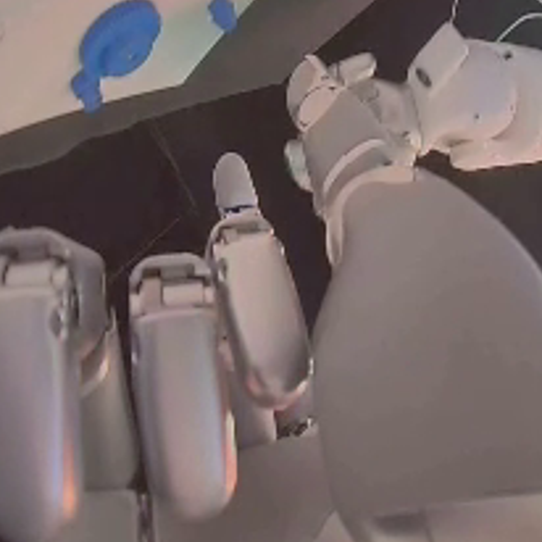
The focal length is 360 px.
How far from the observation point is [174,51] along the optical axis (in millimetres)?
315

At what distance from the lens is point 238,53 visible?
17.46 inches

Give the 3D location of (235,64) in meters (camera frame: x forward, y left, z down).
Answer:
(0.473, 0.057, -0.234)

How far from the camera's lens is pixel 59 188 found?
2.512 ft

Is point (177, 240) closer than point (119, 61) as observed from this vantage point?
No

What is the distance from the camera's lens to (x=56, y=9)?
0.528 ft

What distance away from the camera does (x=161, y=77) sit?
0.350m

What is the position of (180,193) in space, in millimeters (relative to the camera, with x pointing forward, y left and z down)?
(1041, 273, -180)

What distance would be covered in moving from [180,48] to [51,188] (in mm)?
610

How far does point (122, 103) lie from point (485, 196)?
109.3cm

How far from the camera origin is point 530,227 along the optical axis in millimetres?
1058

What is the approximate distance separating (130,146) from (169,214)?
7.52 inches

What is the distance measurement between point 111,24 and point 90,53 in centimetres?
2.2

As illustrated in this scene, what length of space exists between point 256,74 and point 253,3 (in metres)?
0.278

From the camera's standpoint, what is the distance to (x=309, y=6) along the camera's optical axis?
17.21 inches

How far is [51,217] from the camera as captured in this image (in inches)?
29.12

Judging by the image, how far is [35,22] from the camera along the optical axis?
15.7cm

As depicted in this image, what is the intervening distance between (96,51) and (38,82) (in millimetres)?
46

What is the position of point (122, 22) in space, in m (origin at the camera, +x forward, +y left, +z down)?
(0.201, 0.102, -0.125)
